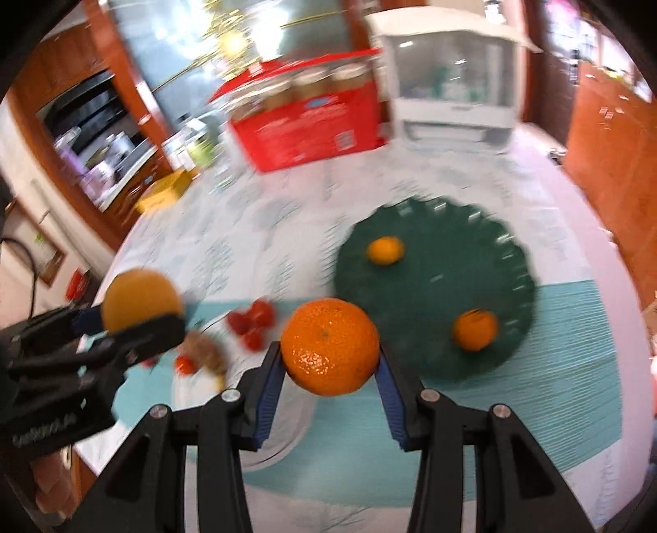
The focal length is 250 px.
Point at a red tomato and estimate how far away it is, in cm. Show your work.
Pixel: (261, 313)
Endpoints: (252, 303), (273, 325)
Span in pixels = √((273 - 252)² + (325 - 303)²) = 30 px
Actual span ≈ 3.5 cm
Distance from the camera = focal length · actual span / span in pixels = 250 · 3.5 / 30 = 29.2 cm
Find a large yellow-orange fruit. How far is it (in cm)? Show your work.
Pixel: (329, 339)
Endpoints: (281, 347), (378, 347)
Span in pixels = 378 - 281 = 97 px
Actual span ≈ 4.3 cm
Distance from the camera = focal length · actual span / span in pixels = 250 · 4.3 / 97 = 11.1 cm
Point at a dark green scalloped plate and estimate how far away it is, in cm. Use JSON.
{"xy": [464, 261], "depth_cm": 27.0}
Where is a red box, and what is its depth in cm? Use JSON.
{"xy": [329, 124], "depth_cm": 40.6}
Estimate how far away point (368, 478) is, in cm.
18.0
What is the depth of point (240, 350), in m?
0.29
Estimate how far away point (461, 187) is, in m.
0.35
